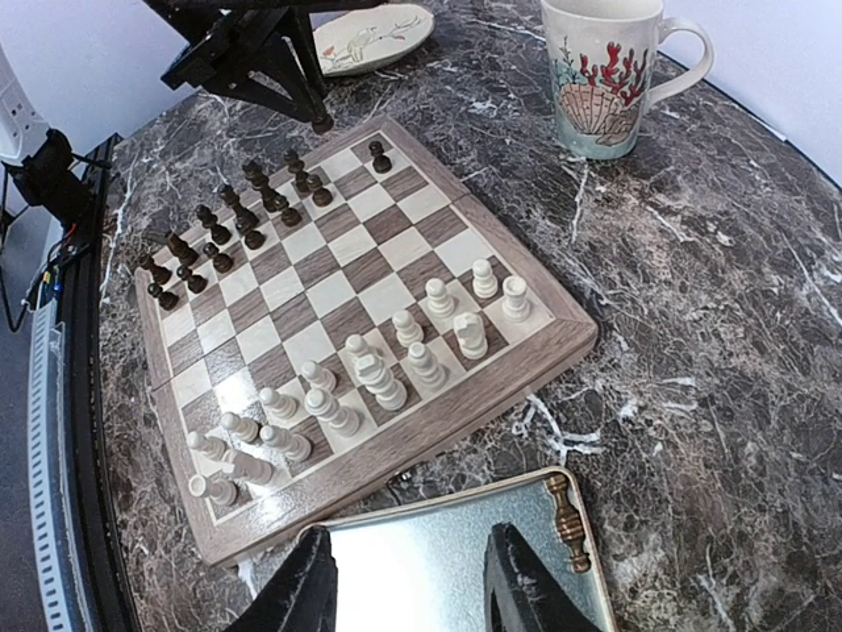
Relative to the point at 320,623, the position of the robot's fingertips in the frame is higher.
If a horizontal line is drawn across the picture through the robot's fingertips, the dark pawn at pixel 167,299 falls above it.
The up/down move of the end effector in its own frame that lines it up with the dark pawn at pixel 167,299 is 4.6 cm down.
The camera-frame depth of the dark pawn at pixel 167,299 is 34.0 cm.
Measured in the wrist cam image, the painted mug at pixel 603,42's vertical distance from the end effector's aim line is 14.8 cm up.
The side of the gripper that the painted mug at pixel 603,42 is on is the right.
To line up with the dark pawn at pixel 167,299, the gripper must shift left.
